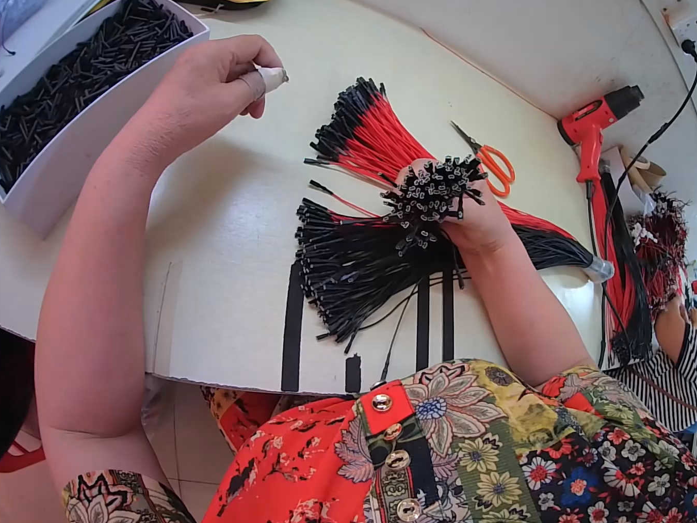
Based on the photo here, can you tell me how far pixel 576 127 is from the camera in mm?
553

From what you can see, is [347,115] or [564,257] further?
[564,257]

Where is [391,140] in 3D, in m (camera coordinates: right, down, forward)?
(0.044, -0.132, 0.325)

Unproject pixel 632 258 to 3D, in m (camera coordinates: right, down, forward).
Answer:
(0.630, -0.014, 0.497)

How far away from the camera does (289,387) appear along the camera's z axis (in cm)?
24.1

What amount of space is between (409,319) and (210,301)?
0.607 ft

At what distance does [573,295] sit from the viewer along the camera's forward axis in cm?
43.9

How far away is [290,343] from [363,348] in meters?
0.067

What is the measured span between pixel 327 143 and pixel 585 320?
516 mm

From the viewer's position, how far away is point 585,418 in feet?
0.518

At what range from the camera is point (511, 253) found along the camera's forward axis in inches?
11.20

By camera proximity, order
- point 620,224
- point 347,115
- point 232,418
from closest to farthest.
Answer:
point 347,115 < point 232,418 < point 620,224

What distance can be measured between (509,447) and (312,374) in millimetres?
163

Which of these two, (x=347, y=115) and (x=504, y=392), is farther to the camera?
(x=347, y=115)

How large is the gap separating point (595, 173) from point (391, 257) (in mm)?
569

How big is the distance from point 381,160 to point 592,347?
1.617ft

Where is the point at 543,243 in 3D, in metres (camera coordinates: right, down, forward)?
(0.267, -0.027, 0.378)

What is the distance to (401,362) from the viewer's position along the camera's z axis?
282mm

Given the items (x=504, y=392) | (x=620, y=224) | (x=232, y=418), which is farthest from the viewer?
(x=620, y=224)

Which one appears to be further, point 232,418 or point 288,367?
point 232,418

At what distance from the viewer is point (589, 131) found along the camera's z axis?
0.526m

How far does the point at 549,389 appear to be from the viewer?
0.240 meters

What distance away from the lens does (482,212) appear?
25.1 cm
